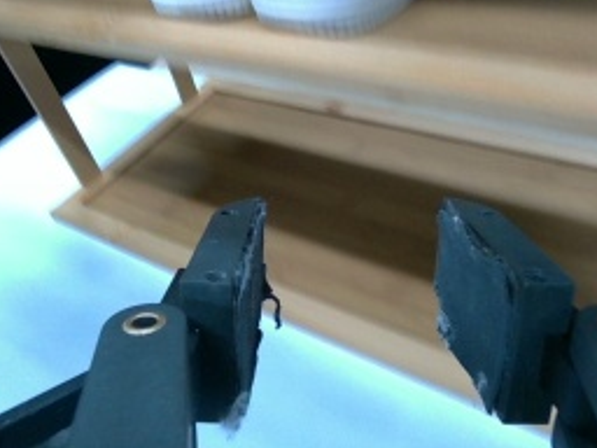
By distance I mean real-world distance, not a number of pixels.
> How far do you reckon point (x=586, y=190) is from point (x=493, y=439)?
approx. 19.6 centimeters
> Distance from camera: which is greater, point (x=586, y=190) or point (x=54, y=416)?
point (x=586, y=190)
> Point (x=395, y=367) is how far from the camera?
approx. 29.3 centimeters
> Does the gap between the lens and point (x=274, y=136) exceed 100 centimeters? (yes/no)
no
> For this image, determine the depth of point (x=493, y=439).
approx. 25.8 centimeters
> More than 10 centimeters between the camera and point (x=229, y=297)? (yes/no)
no
